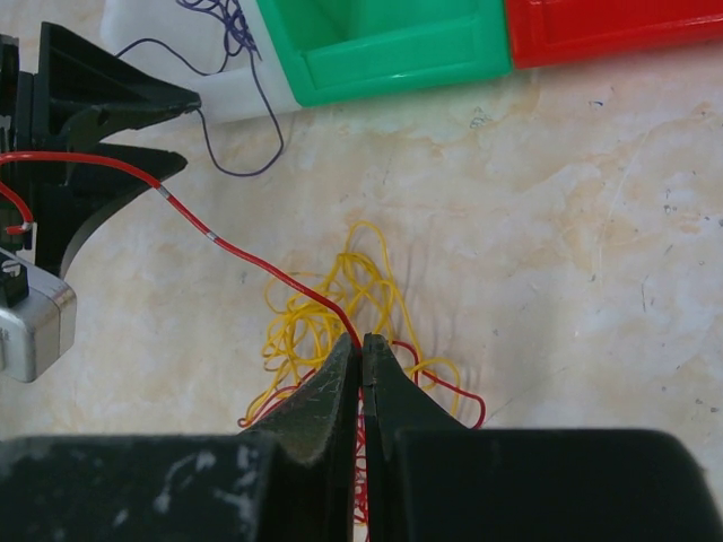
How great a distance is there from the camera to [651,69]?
0.220 metres

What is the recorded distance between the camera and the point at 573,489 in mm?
31

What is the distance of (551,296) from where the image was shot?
8.80 inches

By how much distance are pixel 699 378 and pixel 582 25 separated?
15.3 centimetres

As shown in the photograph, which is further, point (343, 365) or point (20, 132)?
point (20, 132)

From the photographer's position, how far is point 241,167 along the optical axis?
33.6cm

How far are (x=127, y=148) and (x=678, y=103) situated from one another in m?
0.297

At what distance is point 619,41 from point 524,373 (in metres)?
0.149

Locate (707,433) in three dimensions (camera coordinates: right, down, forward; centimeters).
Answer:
(13.6, 6.4, 18.5)

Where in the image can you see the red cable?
(237, 252)

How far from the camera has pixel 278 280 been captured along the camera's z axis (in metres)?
0.303

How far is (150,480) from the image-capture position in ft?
0.104

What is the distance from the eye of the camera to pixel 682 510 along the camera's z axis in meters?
0.030

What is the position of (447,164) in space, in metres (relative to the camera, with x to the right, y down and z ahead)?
(0.047, -0.057, 0.262)

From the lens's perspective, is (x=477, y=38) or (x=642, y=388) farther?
(x=477, y=38)

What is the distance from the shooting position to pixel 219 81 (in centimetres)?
29.6

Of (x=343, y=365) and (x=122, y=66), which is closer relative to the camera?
(x=343, y=365)

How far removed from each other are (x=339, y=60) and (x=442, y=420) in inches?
8.66
